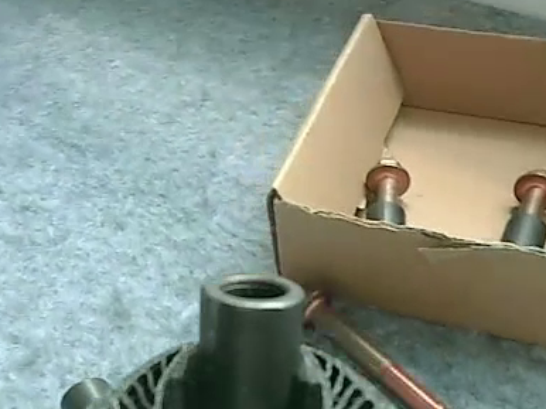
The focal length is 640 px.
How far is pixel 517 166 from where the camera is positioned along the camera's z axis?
321 millimetres

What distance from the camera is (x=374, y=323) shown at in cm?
25.2

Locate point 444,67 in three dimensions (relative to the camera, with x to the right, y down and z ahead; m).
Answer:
(0.092, -0.073, 0.344)

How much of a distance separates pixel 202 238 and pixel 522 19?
0.296m

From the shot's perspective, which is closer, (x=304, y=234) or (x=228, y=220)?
(x=304, y=234)

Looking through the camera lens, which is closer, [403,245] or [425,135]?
[403,245]

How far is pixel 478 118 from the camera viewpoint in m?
0.355

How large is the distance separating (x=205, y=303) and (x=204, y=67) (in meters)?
0.333

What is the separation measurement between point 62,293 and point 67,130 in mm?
130

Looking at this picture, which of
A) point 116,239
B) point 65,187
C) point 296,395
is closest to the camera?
point 296,395

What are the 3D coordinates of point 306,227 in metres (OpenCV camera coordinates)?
(0.012, 0.008, 0.238)

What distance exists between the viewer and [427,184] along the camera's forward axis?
0.314 meters

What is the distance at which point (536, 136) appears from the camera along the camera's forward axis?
1.115 feet

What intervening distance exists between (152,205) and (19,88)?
0.523 ft

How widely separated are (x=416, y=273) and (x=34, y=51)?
0.337 metres

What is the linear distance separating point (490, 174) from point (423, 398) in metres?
0.141

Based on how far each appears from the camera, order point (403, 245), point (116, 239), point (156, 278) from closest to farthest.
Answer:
point (403, 245), point (156, 278), point (116, 239)

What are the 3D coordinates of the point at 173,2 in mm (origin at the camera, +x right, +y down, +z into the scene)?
(-77, -156, 505)

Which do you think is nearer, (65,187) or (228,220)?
(228,220)

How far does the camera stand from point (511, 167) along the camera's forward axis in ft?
1.052

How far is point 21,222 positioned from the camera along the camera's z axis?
1.025 ft

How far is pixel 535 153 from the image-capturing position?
32.9cm

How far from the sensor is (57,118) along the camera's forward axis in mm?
385
